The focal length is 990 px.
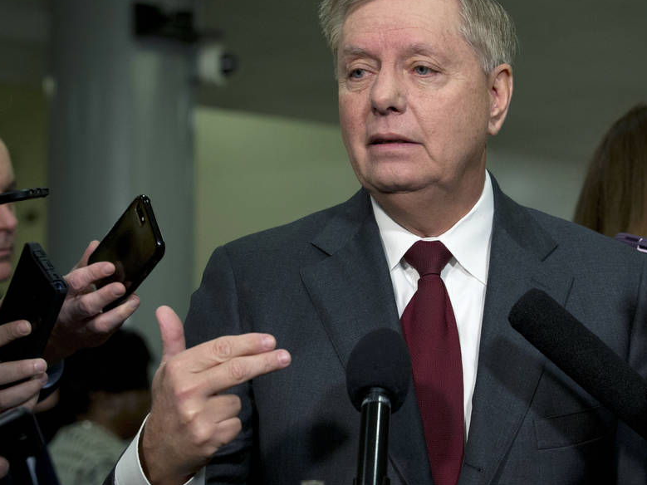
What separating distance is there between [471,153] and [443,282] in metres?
0.25

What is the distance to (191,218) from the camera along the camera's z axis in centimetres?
556

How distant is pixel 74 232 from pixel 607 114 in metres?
5.35

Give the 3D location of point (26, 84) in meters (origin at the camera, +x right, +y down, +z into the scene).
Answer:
(-2.31, -1.23, 7.77)

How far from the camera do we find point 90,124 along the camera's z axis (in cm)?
535

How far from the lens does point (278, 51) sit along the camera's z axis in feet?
23.3

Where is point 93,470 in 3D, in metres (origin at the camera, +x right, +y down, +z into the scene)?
(-0.64, 0.64, 2.80)

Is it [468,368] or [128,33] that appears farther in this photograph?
[128,33]

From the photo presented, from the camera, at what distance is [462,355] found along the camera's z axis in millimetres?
1635

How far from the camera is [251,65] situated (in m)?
7.44

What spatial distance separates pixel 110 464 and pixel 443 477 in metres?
1.55

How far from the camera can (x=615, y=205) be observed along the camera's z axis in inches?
91.7

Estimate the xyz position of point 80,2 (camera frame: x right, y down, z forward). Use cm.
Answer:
(-133, -132, 549)

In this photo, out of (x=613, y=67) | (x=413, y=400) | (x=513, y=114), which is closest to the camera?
(x=413, y=400)

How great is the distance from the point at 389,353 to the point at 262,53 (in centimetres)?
619

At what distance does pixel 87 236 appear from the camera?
5312mm

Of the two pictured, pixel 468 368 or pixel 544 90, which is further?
pixel 544 90

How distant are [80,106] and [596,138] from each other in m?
6.04

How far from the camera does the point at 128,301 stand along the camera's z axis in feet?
5.70

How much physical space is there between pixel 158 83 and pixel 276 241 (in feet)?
12.5

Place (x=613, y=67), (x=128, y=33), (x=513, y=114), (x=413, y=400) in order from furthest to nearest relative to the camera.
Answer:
(x=513, y=114), (x=613, y=67), (x=128, y=33), (x=413, y=400)

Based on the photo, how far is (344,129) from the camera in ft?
5.85
